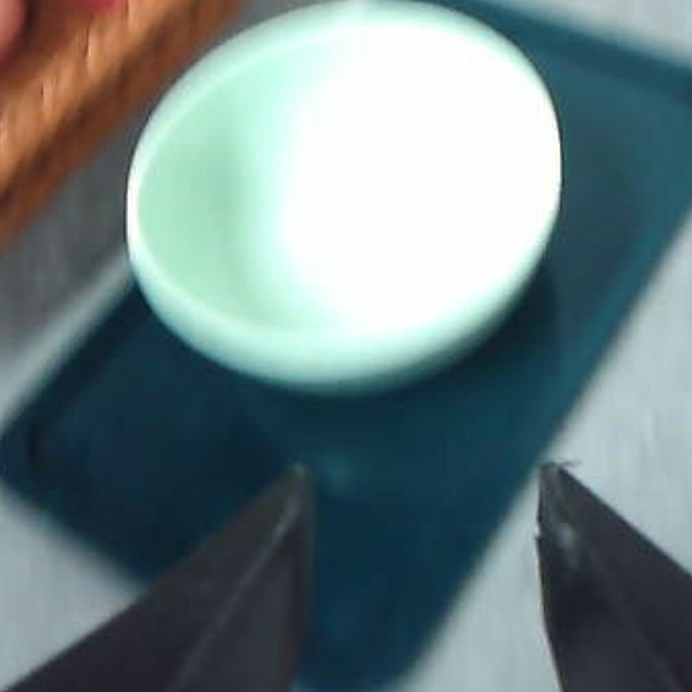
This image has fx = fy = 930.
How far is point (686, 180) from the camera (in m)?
0.331
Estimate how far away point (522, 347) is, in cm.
31.1
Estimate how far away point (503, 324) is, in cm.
31.6
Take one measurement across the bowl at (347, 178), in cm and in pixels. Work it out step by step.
Physical size: about 13.0 cm
Edge pixels: (128, 195), (559, 195)
Size in the image = 559 - 128 = 431 px
